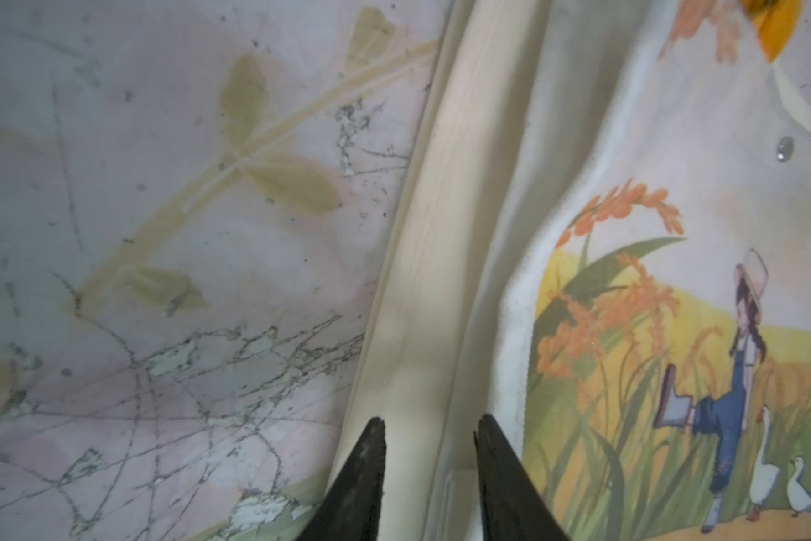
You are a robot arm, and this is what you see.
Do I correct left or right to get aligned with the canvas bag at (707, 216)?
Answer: Right
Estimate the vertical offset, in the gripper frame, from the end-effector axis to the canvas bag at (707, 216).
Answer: 4.0 centimeters up
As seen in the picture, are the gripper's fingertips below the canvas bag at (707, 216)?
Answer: Yes
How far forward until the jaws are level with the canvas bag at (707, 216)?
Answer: 7.6 centimeters
